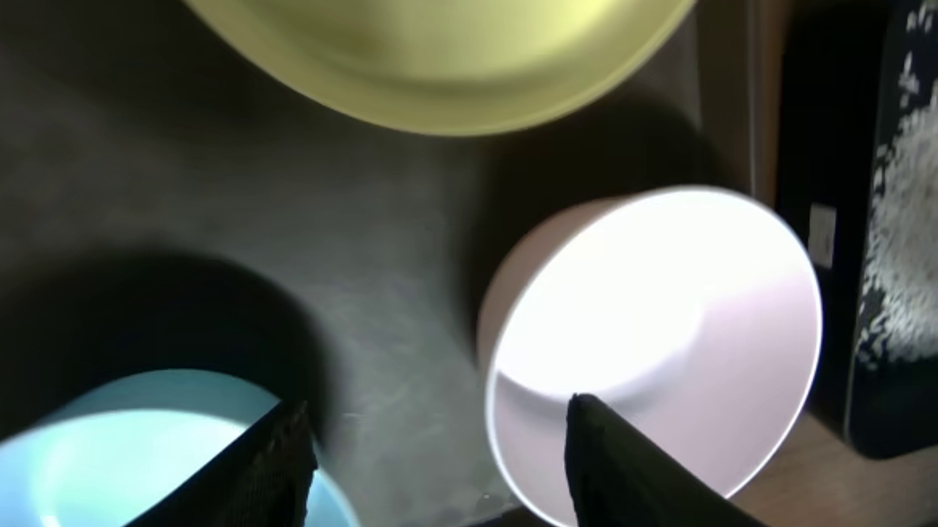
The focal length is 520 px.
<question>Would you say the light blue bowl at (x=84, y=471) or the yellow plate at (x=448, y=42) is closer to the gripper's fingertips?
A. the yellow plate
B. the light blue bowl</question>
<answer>A.</answer>
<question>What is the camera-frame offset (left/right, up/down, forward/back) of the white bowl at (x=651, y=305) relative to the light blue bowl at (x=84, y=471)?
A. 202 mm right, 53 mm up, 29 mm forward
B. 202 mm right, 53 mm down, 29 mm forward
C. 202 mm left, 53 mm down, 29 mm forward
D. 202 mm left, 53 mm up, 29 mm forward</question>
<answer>A.</answer>
